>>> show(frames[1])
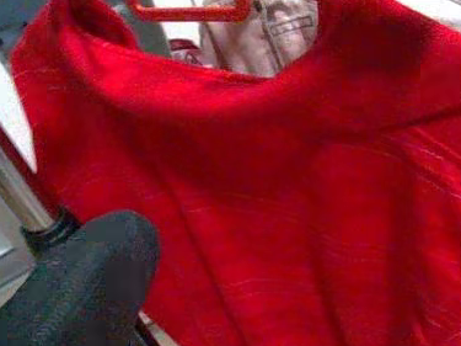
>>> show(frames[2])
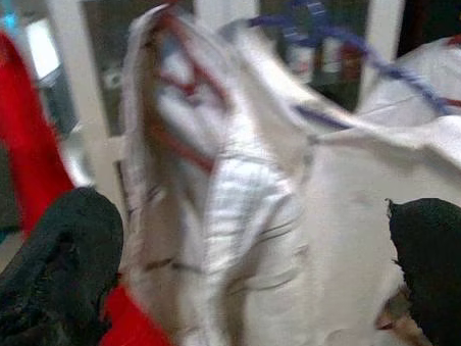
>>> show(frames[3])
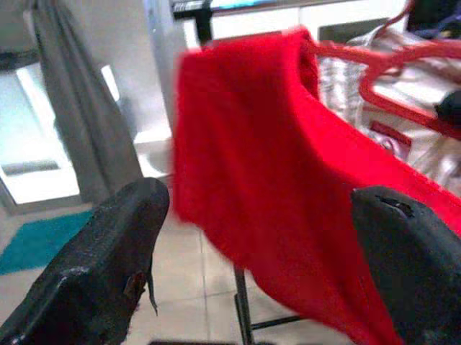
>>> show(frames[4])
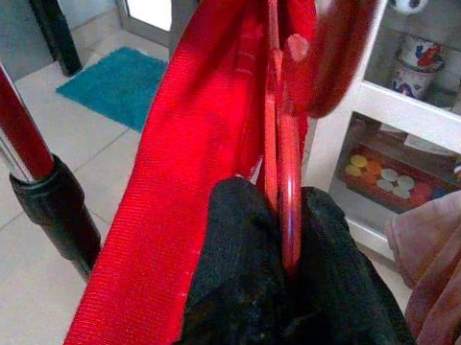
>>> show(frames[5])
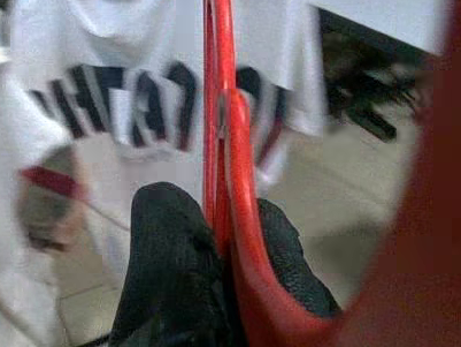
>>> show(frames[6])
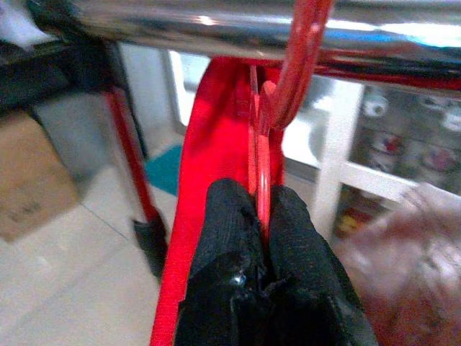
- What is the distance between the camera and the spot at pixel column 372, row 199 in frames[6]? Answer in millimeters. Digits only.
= 767
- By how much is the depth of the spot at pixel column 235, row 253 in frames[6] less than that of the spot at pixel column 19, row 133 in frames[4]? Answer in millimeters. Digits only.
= 124
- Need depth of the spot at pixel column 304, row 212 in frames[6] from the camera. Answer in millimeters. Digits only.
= 77
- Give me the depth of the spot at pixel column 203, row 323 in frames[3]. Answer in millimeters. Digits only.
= 913
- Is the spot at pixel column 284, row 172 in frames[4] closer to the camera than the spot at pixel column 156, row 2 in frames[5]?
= Yes.
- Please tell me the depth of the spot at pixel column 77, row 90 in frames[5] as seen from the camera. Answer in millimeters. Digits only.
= 534
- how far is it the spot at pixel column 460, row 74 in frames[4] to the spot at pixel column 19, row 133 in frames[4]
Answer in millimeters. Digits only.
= 641
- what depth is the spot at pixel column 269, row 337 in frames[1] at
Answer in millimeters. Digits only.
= 379
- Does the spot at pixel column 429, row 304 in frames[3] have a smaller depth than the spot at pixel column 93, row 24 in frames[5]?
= Yes.
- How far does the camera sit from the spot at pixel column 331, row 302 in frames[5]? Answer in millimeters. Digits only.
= 77
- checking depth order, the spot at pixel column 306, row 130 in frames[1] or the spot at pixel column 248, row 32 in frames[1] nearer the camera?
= spot at pixel column 306, row 130 in frames[1]
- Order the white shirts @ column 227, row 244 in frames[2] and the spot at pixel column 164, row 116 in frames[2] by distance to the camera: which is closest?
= white shirts @ column 227, row 244 in frames[2]
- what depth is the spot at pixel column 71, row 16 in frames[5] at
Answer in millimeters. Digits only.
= 474
